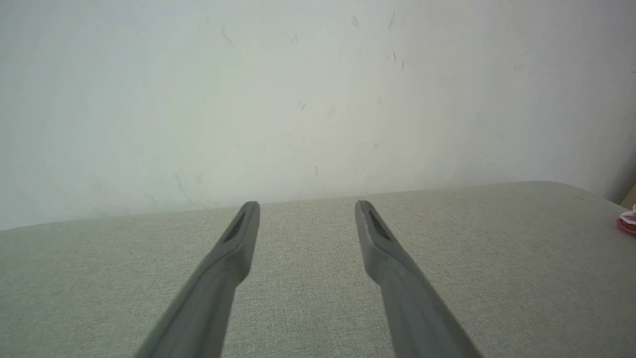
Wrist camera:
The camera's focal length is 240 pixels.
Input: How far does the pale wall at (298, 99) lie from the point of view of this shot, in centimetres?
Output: 43.8 centimetres
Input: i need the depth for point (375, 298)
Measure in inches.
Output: 8.6 inches
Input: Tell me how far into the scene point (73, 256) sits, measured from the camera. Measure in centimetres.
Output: 26.7 centimetres
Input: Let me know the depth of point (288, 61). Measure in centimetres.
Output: 40.4 centimetres
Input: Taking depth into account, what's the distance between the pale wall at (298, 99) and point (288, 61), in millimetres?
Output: 63 millimetres
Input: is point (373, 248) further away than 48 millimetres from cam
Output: yep
